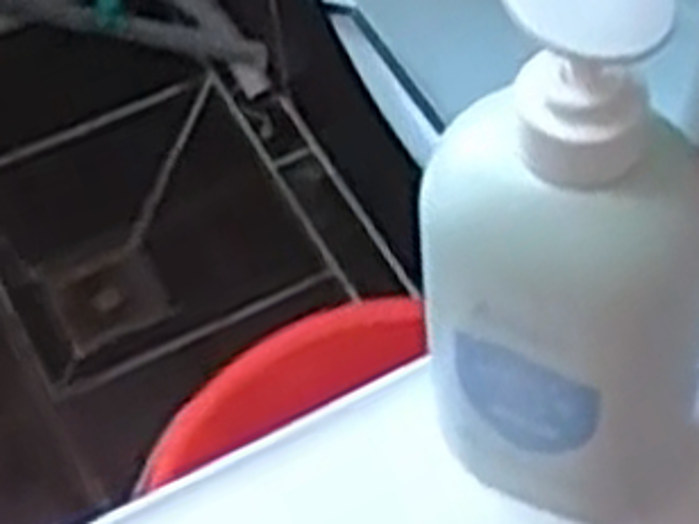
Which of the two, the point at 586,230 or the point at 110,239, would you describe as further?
the point at 110,239

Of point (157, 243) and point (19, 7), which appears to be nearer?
point (157, 243)

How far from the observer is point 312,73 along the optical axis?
1.86 m

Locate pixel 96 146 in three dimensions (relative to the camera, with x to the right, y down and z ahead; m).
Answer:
(-0.287, -0.132, 1.920)

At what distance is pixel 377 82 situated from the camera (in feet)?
2.65

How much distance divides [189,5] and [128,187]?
8.75 inches

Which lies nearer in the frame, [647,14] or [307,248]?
[647,14]

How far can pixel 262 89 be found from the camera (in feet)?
6.22

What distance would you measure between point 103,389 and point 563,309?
126.6 centimetres

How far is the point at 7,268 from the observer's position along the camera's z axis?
187.1 centimetres

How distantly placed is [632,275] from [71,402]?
128.3cm

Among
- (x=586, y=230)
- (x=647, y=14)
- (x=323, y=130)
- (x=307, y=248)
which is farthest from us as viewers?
(x=323, y=130)

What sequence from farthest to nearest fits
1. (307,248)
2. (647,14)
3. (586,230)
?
(307,248)
(586,230)
(647,14)

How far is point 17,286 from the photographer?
5.859 ft

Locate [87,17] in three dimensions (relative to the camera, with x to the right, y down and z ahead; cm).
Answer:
(-30.1, -28.3, 194.7)

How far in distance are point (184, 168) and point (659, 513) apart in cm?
122.3

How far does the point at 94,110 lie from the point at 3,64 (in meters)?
0.12

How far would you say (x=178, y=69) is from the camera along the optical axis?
75.74 inches

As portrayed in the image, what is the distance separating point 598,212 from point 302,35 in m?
1.39

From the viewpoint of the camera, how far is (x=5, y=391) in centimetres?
170.6

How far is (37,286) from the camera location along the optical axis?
1779 millimetres

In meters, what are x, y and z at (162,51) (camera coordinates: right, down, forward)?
(-0.213, -0.242, 1.923)

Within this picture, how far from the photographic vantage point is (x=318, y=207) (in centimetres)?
174.6
